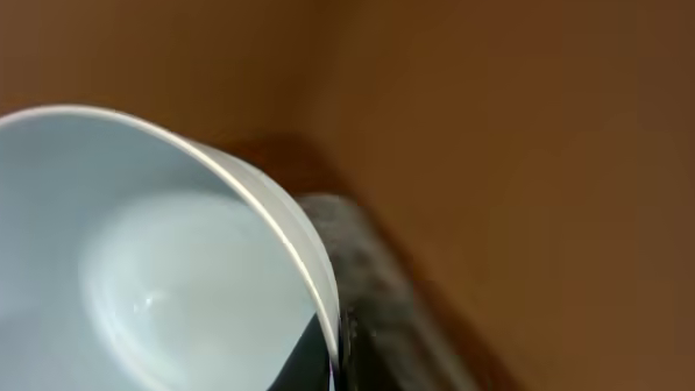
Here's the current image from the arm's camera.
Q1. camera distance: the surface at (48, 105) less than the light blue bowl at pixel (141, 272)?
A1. no

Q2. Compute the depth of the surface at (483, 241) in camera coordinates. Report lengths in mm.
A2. 411 millimeters

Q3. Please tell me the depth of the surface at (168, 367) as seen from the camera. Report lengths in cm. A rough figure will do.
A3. 14 centimeters

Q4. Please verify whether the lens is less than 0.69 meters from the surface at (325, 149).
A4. yes

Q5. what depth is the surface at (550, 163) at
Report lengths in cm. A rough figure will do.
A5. 35 centimeters

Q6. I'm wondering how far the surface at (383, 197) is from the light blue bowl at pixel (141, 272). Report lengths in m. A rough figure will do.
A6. 0.37 meters

